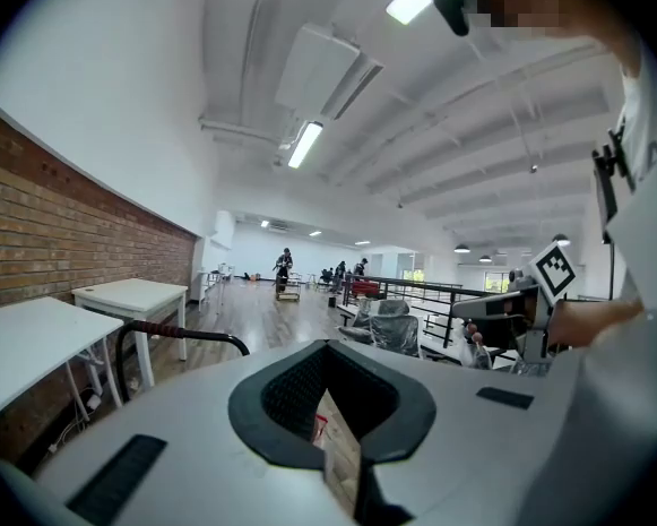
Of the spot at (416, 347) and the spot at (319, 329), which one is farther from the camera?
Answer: The spot at (319, 329)
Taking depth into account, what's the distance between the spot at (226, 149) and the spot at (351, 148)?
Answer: 7.9 ft
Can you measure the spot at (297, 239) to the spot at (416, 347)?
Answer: 16.2 ft
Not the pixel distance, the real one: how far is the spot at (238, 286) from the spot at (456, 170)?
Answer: 23.2 ft
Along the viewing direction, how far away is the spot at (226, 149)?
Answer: 8.5 ft
